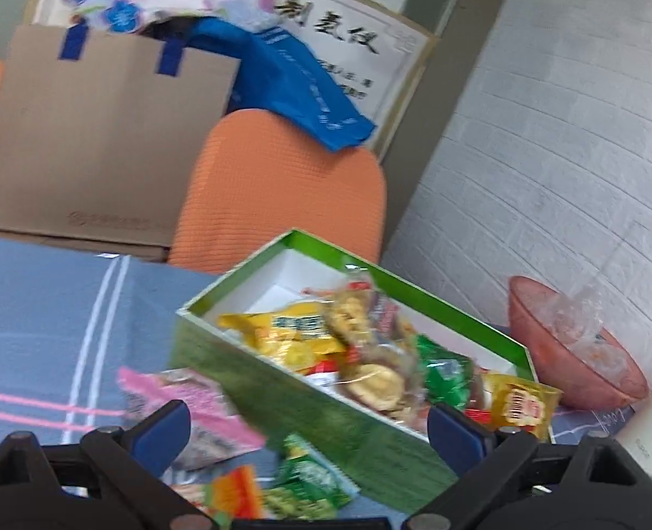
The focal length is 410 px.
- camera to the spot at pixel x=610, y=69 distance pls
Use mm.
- ~570 mm
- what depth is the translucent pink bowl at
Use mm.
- ~363 mm
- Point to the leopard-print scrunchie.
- This photo doesn't show any leopard-print scrunchie.
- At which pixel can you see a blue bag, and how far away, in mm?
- x=300, y=85, 615 mm
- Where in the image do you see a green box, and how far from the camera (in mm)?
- x=300, y=401, 214 mm
